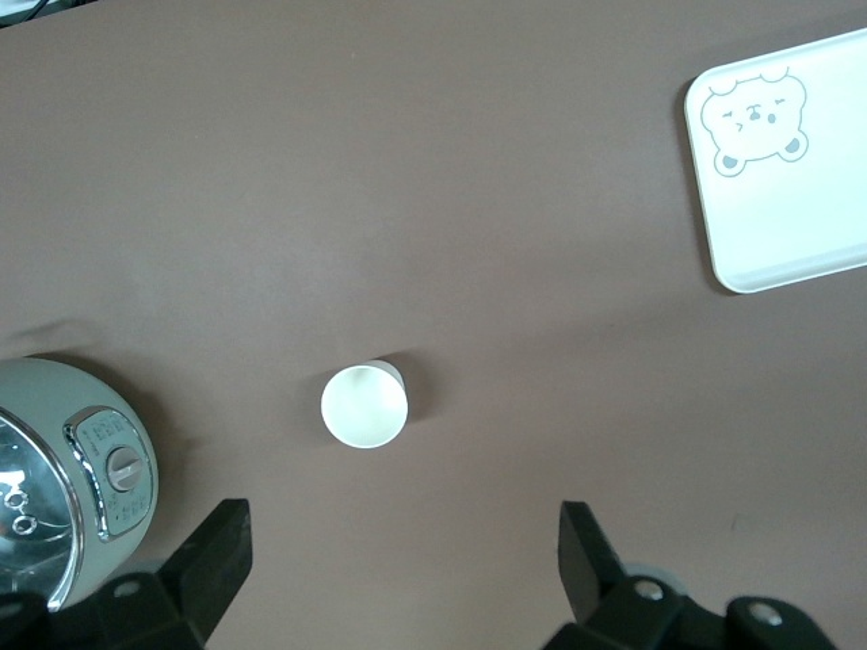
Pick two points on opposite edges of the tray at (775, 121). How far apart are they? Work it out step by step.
True size ≈ 22.2 cm
Edge pixels: (772, 53), (813, 277)
Size in the image = √((813 − 772)² + (277 − 53)²) = 228 px
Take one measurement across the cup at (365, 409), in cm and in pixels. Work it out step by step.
True size ≈ 7.9 cm
Edge pixels: (353, 365), (376, 446)
Size in the image = √((376 − 353)² + (446 − 365)²) = 84 px
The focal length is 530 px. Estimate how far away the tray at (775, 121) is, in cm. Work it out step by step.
Depth = focal length × true size / size in the image = 530 × 22.2 / 228 = 51.6 cm
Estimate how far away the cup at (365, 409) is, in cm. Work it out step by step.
Depth = focal length × true size / size in the image = 530 × 7.9 / 84 = 49.8 cm
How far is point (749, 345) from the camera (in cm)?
54.1
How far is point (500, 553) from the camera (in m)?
0.571
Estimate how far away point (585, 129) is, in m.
0.517
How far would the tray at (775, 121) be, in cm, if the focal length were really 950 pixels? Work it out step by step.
Depth = focal length × true size / size in the image = 950 × 22.2 / 228 = 92.5 cm
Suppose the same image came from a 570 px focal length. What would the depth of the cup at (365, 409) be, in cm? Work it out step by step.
Depth = focal length × true size / size in the image = 570 × 7.9 / 84 = 53.6 cm
